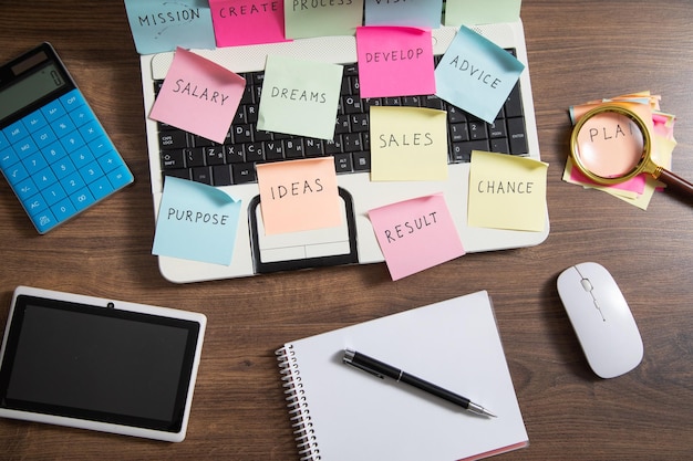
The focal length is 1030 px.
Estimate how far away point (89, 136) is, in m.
0.99
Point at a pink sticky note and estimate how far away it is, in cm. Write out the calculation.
Location: (198, 96)
Edges: (166, 77), (233, 116)
Apparent size = sqrt((233 - 166)**2 + (116 - 77)**2) = 78 px
Real size ~ 7.4 cm
Depth = focal length * real size / apparent size = 1030 * 7.4 / 78 = 97.7 cm
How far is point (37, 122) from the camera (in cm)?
98.7
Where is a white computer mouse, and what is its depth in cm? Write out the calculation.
Location: (600, 318)
Edges: (576, 264), (624, 372)
Apparent size = sqrt((624 - 576)**2 + (372 - 264)**2) = 118 px
Real size ~ 11.2 cm
Depth = focal length * real size / apparent size = 1030 * 11.2 / 118 = 97.8 cm
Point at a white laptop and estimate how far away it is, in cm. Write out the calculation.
Location: (350, 186)
Edges: (154, 179), (536, 146)
Apparent size = sqrt((536 - 154)**2 + (179 - 146)**2) = 383 px
Real size ~ 36.5 cm
Depth = focal length * real size / apparent size = 1030 * 36.5 / 383 = 98.2 cm
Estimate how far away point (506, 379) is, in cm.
98.7
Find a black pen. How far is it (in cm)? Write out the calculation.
Location: (410, 380)
Edges: (344, 354), (495, 415)
Apparent size = sqrt((495 - 344)**2 + (415 - 354)**2) = 163 px
Real size ~ 15.4 cm
Depth = focal length * real size / apparent size = 1030 * 15.4 / 163 = 97.3 cm
